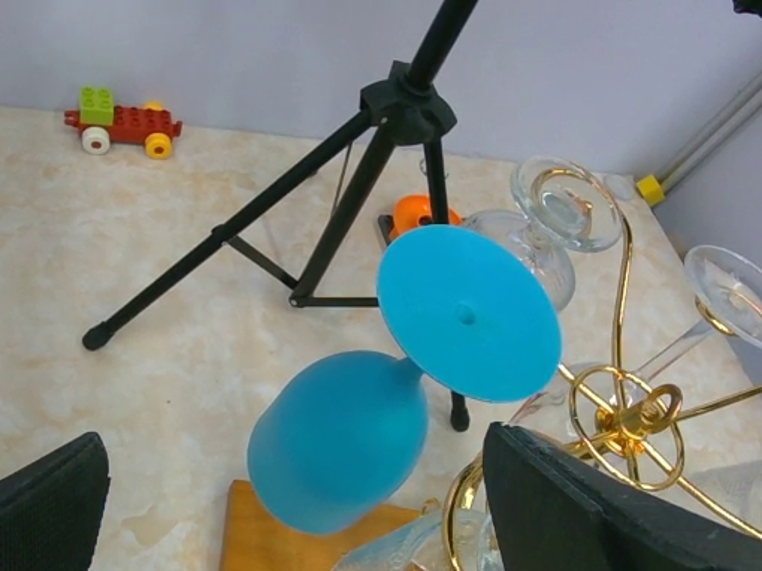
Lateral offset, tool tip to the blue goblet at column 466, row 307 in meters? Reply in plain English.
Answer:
Probably 0.060 m to the right.
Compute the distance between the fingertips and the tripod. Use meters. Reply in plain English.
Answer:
The fingertips are 0.334 m from the tripod.
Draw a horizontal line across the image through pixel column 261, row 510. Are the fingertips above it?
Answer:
Yes.
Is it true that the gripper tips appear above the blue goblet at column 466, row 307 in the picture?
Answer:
No.
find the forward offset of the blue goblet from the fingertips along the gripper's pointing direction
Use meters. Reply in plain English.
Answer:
Something like 0.087 m.
